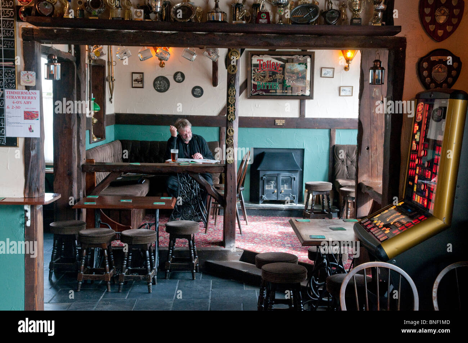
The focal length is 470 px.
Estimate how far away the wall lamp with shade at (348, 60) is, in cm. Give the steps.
Edges: (348, 49), (348, 71)
Real size ≈ 37.4 cm
Size in pixels = 71 − 49 = 22 px
Depth = focal length × real size / size in pixels = 470 × 37.4 / 22 = 799.0 cm
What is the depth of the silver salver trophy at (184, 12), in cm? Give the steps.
Edges: (171, 10), (195, 10)
Real size ≈ 20.6 cm
Size in pixels = 195 − 171 = 24 px
Depth = focal length × real size / size in pixels = 470 × 20.6 / 24 = 403.4 cm
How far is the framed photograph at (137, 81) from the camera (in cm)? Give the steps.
Edges: (137, 72), (137, 88)
Real size ≈ 29.1 cm
Size in pixels = 88 − 72 = 16 px
Depth = focal length × real size / size in pixels = 470 × 29.1 / 16 = 854.8 cm
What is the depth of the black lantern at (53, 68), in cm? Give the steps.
Edges: (52, 54), (52, 80)
Real size ≈ 23.5 cm
Size in pixels = 80 − 54 = 26 px
Depth = focal length × real size / size in pixels = 470 × 23.5 / 26 = 424.8 cm
